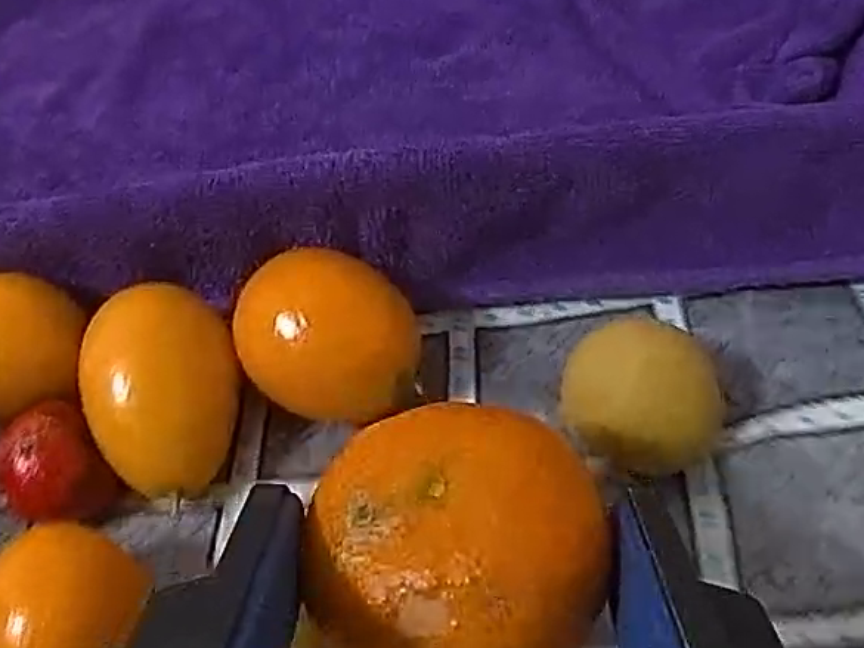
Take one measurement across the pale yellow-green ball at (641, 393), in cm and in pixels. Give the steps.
Actual span: about 2.8 cm
Edges: (573, 349), (713, 440)
Span in pixels = sqrt((713 - 573)^2 + (440 - 349)^2) = 167 px
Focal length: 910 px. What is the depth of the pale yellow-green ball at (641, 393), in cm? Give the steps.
Depth = focal length * actual span / span in pixels = 910 * 2.8 / 167 = 15.3 cm
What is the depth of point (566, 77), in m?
0.227
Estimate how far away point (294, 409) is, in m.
0.165
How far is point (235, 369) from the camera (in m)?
0.167
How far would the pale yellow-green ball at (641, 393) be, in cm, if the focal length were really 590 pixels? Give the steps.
Depth = focal length * actual span / span in pixels = 590 * 2.8 / 167 = 9.9 cm
